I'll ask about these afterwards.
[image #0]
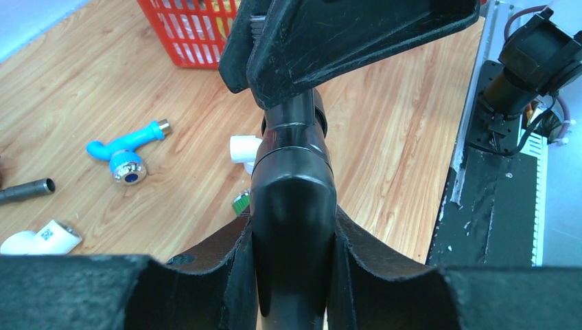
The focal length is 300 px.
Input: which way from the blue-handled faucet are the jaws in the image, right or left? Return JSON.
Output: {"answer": "right"}
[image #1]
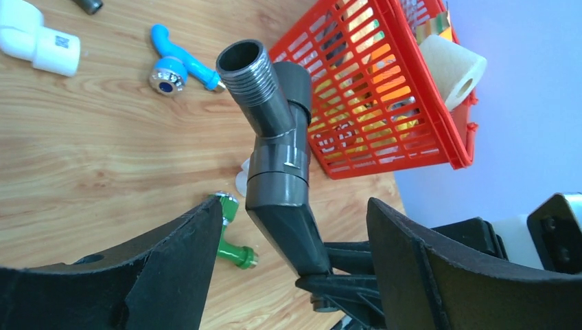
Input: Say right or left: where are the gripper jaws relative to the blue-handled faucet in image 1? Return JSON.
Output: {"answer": "right"}
